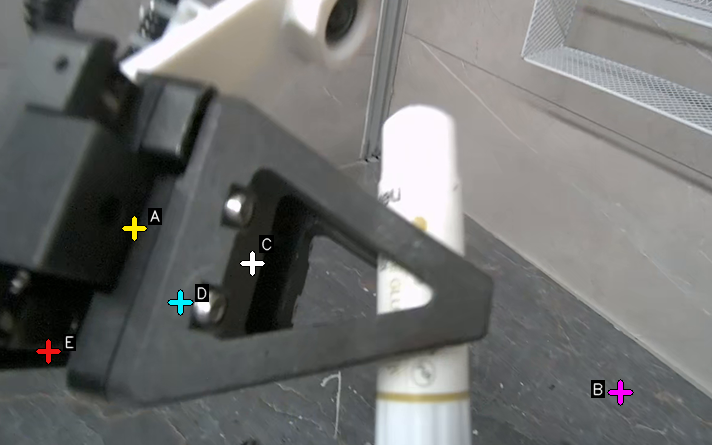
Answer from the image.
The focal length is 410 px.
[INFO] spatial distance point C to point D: 1.9 cm.
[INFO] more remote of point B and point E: Point B.
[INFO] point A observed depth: 9.6 cm.
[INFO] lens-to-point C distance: 10.5 cm.
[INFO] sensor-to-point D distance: 9.1 cm.
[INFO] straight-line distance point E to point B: 55.8 cm.
